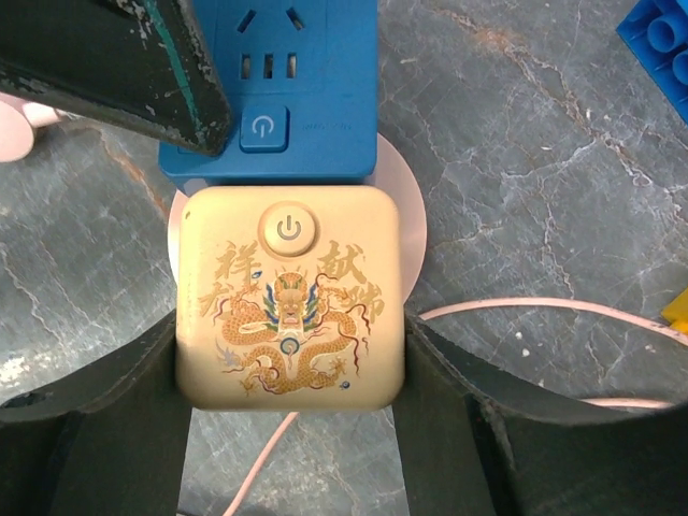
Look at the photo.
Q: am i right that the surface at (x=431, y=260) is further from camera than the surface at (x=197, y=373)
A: Yes.
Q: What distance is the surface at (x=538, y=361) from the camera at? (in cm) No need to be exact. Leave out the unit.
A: 19
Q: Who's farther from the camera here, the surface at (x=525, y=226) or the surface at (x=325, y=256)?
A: surface at (x=525, y=226)
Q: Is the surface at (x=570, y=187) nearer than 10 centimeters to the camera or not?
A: No.
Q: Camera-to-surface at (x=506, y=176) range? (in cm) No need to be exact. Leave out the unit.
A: 20
